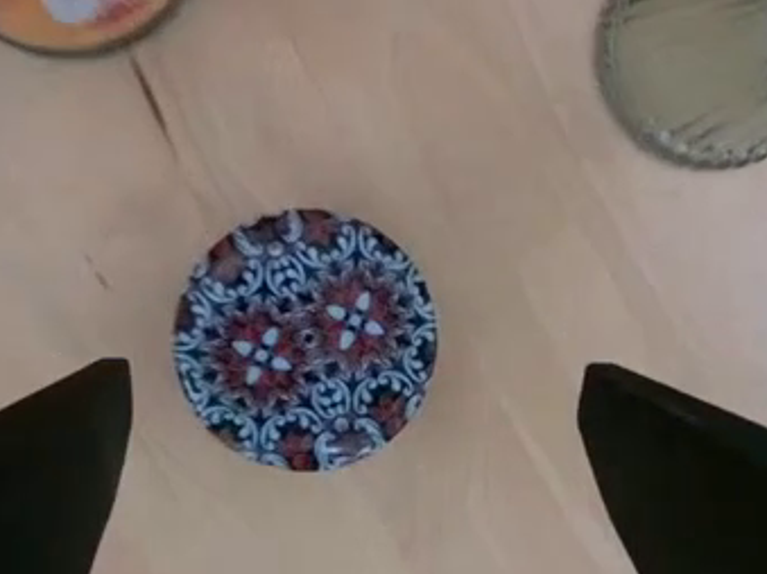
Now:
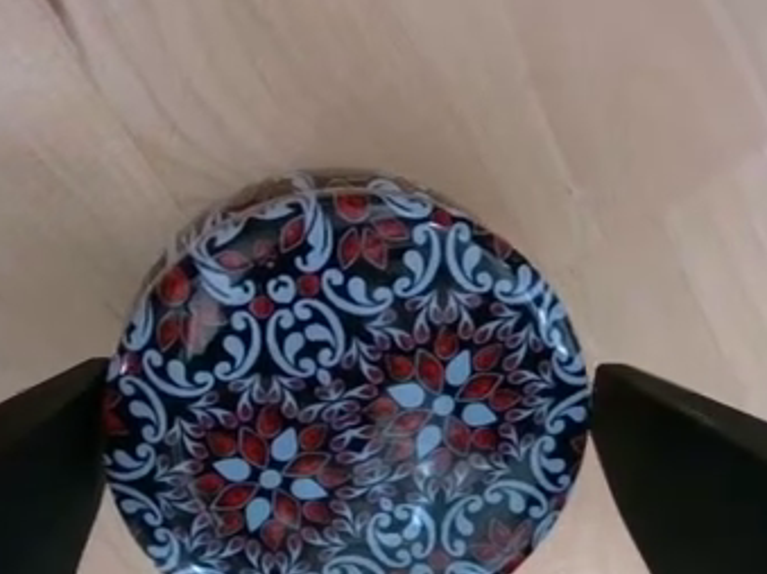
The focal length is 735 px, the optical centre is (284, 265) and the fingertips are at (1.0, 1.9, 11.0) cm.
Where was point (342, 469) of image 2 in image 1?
[300, 353]
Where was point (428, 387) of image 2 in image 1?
[347, 309]
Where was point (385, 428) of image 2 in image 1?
[324, 329]
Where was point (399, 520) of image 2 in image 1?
[330, 389]
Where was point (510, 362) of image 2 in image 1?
[391, 300]
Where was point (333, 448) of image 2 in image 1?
[296, 339]
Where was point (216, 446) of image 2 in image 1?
[234, 332]
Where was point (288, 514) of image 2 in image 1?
[269, 378]
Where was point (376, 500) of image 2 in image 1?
[317, 374]
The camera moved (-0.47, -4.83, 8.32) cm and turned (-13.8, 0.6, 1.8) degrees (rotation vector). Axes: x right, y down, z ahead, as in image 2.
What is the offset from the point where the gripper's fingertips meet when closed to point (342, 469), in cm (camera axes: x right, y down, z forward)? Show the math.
Match in image 1: (300, 353)
Lens distortion: small
With the camera's turn undone = (300, 353) rotated by (13.8, -0.6, -1.8) degrees = (292, 175)
Disparity in y = 175 − 469 = -294 px
Pixels from centre = 175 − 265 = -90 px
Depth = (focal length × move down − pixels from centre × move ahead) / disparity = (735 × (-4.83) − (-90) × 8.32) / (-294) = (-3550.05 − (-748.8)) / (-294) = -2801.25 / (-294) = 9.5 cm
Right of the camera = (x − centre x) × depth / focal length = (342 − 284) × 9.5 / 735 = 0.7 cm
Down from the camera = (y − centre y) × depth / focal length = (469 − 265) × 9.5 / 735 = 2.6 cm
Offset = (right, down, depth) − fingertips = (0.7, 2.6, 9.5) − (1.0, 1.9, 11.0) = (-0.3, 0.7, -1.5) cm
Would closing now pinch that exact spot? yes
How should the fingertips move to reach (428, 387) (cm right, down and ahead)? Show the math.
Match in image 1: (347, 309)
Lens distortion: small
With the camera's turn undone = (347, 309) rotated by (13.8, -0.6, -1.8) degrees = (339, 129)
Disparity in y = 129 − 387 = -258 px
Pixels from centre = 129 − 265 = -136 px
Depth = (focal length × move down − pixels from centre × move ahead) / disparity = (735 × (-4.83) − (-136) × 8.32) / (-258) = (-3550.05 − (-1131.52)) / (-258) = -2418.53 / (-258) = 9.4 cm
Right of the camera = (x − centre x) × depth / focal length = (428 − 284) × 9.4 / 735 = 1.8 cm
Down from the camera = (y − centre y) × depth / focal length = (387 − 265) × 9.4 / 735 = 1.6 cm
Offset = (right, down, depth) − fingertips = (1.8, 1.6, 9.4) − (1.0, 1.9, 11.0) = (0.8, -0.3, -1.6) cm
Would closing now pinch that exact spot? yes
